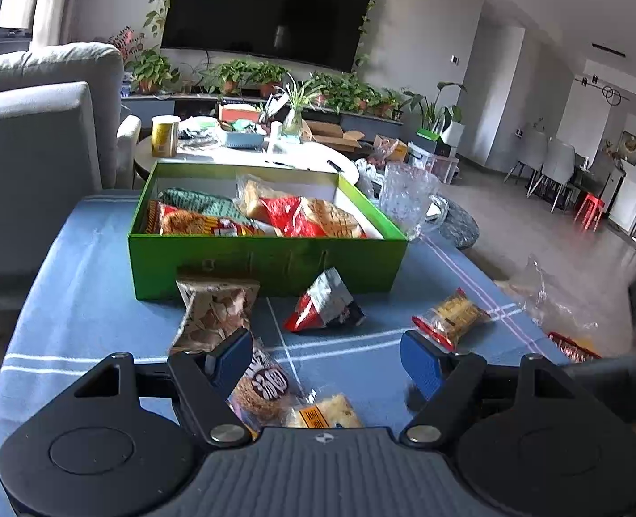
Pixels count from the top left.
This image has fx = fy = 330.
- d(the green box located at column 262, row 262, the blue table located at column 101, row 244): 0.2 m
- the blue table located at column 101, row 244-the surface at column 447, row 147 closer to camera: The blue table located at column 101, row 244
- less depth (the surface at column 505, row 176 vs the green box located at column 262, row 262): The green box located at column 262, row 262
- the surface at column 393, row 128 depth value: 2.8 m
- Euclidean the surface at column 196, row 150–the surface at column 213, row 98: 1.4 m
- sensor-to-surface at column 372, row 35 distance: 2.4 m
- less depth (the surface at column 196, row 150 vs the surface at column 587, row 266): The surface at column 196, row 150
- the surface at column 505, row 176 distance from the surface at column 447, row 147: 2.2 m
